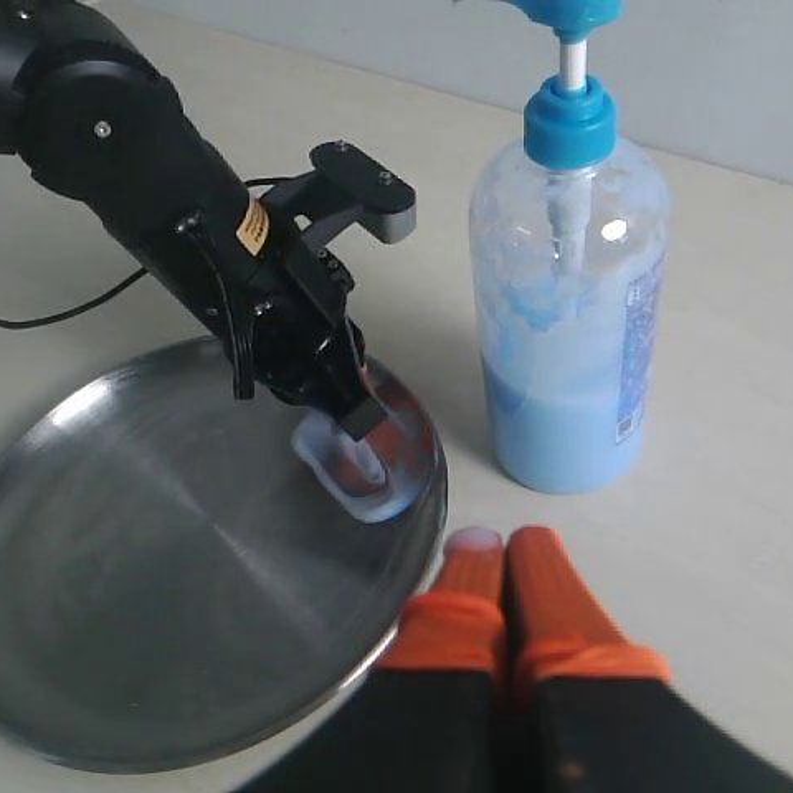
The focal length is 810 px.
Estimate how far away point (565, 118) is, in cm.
31.9
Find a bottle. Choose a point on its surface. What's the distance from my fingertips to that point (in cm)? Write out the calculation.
Where the fingertips would meet: at (504, 593), depth ≈ 12.0 cm
Bottle: at (567, 314), depth ≈ 35.0 cm
Forward = object depth - fingertip depth = 35.0 - 12.0 = 23.0 cm
Right of the fingertips ≈ 3.0 cm
Down from the fingertips ≈ -5.5 cm
Total distance = sqrt(forward^2 + right^2 + down^2) = sqrt(23.0^2 + 3.0^2 + (-5.5)^2) = 23.8 cm
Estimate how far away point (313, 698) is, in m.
0.377
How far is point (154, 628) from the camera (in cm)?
41.3
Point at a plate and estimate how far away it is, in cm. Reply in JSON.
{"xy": [132, 560], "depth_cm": 43.9}
